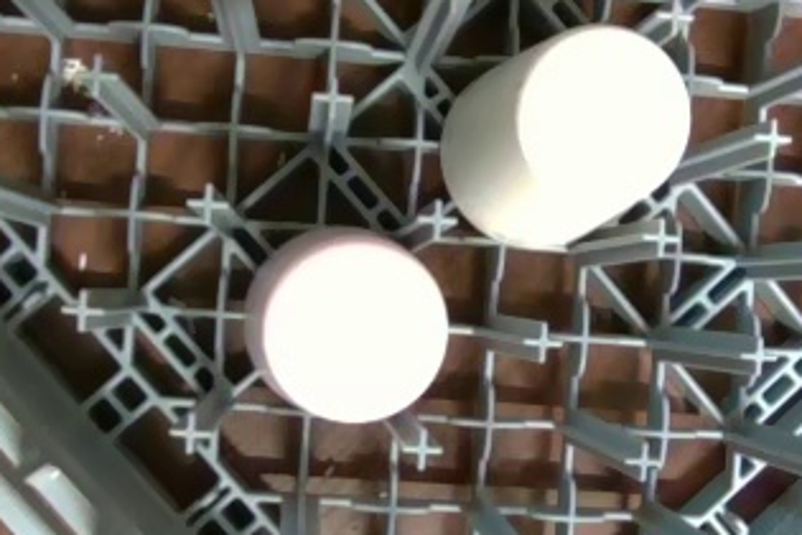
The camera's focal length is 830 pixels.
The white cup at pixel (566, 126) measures 5.9 cm across.
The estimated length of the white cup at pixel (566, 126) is 9.2 cm.
